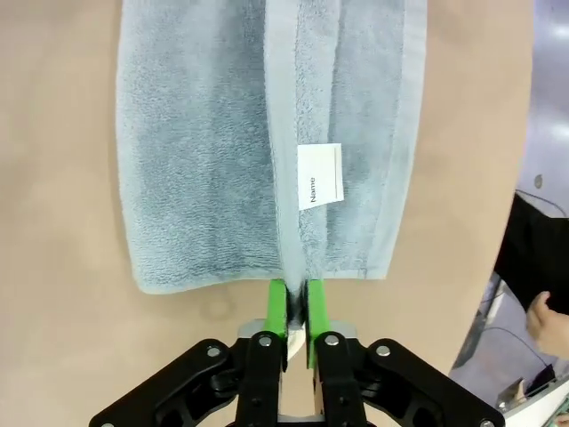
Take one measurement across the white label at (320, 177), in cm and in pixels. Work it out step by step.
True span ~ 3.3 cm
Opposite edges: (319, 144), (321, 205)
Span in the image = sqrt((321 - 319)**2 + (205 - 144)**2) = 61 px
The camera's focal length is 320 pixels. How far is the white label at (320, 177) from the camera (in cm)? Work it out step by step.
Distance = focal length * true span / span in the image = 320 * 3.3 / 61 = 17.3 cm
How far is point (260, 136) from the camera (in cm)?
17.4
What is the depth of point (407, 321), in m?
0.252
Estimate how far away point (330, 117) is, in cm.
17.8
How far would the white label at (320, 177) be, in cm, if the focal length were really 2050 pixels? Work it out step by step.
Distance = focal length * true span / span in the image = 2050 * 3.3 / 61 = 110.9 cm
